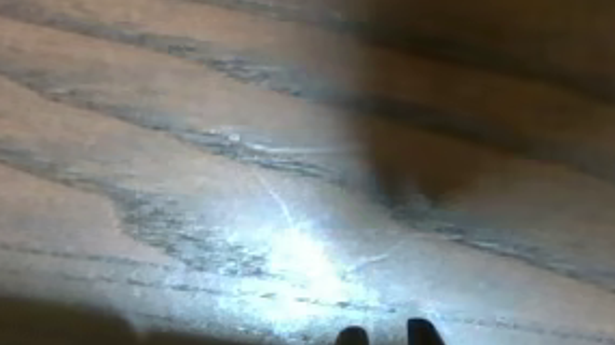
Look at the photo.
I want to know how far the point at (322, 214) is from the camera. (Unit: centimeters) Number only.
12.1
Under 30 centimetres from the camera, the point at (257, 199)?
Yes.
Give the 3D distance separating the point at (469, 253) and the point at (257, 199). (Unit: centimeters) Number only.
3.7
